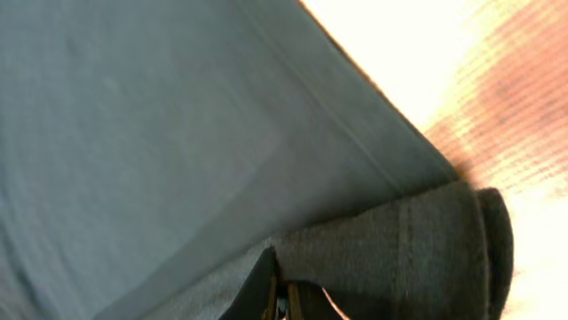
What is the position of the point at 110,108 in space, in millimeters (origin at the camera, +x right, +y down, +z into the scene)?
(-115, -34, 193)

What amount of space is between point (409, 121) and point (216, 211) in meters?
0.12

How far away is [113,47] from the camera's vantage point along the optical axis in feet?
0.58

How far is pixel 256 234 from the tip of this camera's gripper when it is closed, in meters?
0.07

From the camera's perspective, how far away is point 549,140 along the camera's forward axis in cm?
9.6

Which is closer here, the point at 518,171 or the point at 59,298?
the point at 518,171

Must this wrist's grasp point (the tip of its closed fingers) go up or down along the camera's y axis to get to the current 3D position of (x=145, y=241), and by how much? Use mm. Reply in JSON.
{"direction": "down", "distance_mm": 27}

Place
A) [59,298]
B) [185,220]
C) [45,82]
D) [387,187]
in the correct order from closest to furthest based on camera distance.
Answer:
[387,187], [185,220], [45,82], [59,298]

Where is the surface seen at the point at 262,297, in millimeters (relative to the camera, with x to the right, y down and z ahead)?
(-4, 30, 62)

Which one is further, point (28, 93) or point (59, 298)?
point (59, 298)

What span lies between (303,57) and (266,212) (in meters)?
0.08

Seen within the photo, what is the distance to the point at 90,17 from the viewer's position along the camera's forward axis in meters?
0.18

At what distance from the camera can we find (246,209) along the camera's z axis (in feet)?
0.53

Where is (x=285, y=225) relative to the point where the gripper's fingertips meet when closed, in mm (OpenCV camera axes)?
(2, 0, 56)

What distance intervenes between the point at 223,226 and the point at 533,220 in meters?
0.15

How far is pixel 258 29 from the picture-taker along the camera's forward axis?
13.2 centimetres

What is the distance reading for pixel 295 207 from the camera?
0.15 metres

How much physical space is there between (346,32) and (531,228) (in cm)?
10.1

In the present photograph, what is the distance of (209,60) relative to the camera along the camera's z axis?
0.484ft

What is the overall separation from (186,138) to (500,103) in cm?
14.9

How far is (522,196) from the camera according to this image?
0.10 metres

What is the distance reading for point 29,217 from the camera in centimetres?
29.5

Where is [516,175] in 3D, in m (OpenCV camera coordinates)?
(0.085, 0.006, 0.102)

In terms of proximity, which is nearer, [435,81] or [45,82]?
[435,81]

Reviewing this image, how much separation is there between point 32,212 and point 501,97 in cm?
38.7

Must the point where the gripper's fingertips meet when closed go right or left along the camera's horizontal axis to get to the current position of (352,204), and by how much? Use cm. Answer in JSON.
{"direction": "right", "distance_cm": 3.3}

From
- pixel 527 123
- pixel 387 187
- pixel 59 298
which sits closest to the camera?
pixel 527 123
